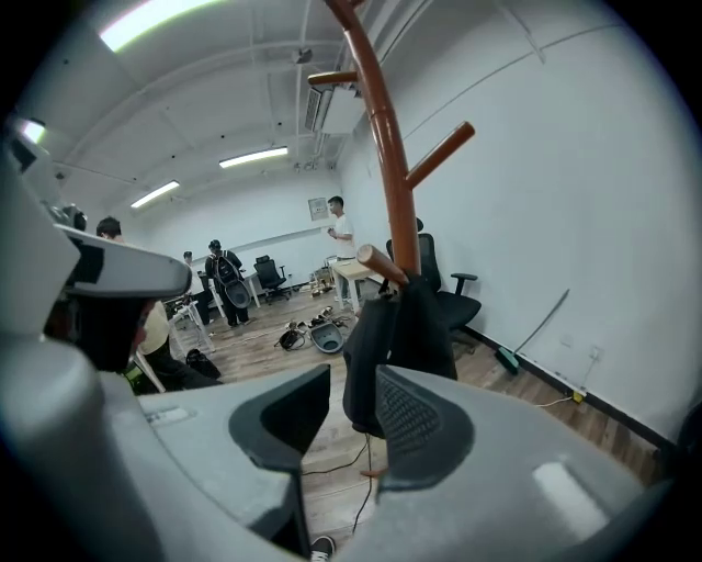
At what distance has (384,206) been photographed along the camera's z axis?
2480 millimetres

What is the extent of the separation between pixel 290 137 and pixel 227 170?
170.1 cm

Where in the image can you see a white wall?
(569, 165)

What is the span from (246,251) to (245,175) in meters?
1.924

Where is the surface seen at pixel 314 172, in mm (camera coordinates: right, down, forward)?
(-1033, -2944, 3962)

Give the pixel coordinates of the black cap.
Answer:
(400, 340)

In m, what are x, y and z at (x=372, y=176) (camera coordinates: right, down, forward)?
(0.339, -1.795, 2.535)

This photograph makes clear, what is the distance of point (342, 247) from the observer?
256.0cm

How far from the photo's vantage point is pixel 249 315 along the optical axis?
312.9 cm

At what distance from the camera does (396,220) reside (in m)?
0.170

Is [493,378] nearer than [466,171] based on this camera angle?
Yes

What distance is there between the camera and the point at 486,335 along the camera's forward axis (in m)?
1.265

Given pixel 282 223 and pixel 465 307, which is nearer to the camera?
pixel 465 307

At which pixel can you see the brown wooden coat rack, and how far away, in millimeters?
[384, 144], 147 millimeters

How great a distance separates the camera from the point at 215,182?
295.9 centimetres

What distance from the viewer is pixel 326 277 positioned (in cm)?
453.1

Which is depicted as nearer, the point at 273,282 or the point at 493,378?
the point at 493,378

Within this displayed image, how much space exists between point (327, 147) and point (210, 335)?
466.9cm

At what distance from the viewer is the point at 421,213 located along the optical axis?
1.762 meters

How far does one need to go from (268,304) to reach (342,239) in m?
2.465
